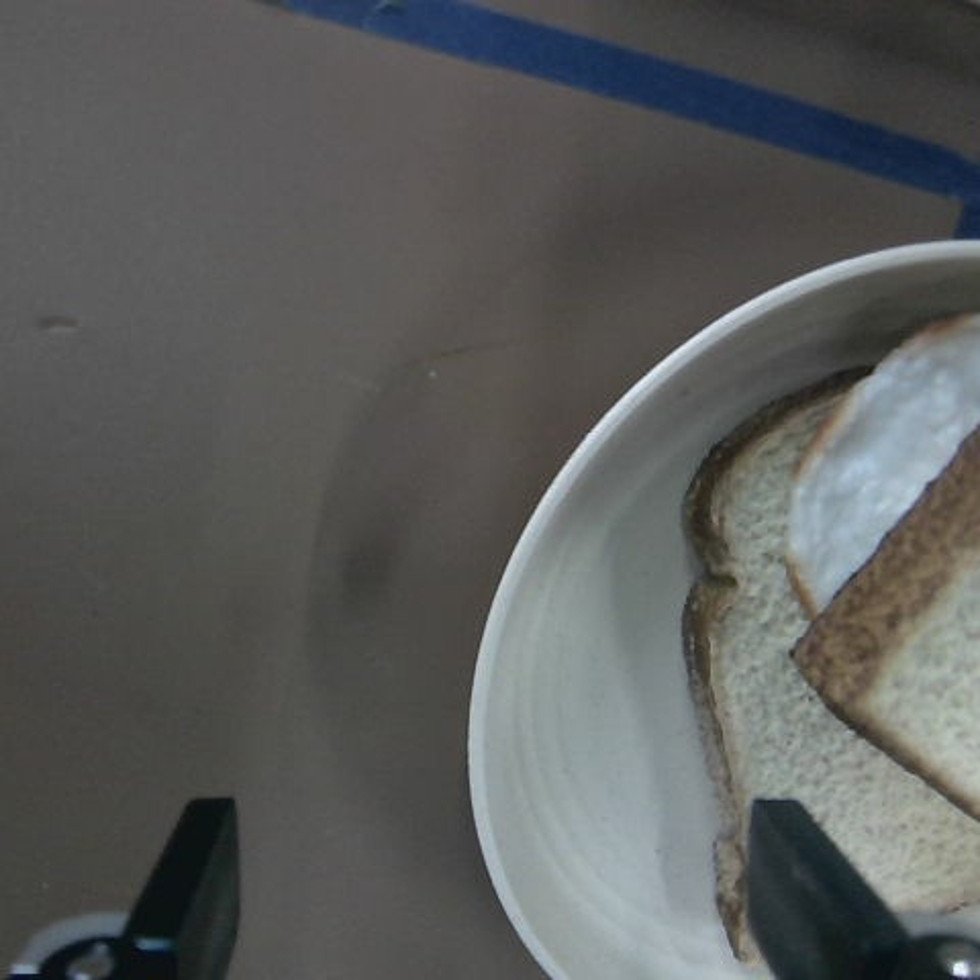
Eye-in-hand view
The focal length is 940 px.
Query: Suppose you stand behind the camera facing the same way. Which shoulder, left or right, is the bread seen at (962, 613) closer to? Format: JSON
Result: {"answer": "right"}
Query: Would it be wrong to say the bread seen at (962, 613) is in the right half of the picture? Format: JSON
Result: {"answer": "no"}
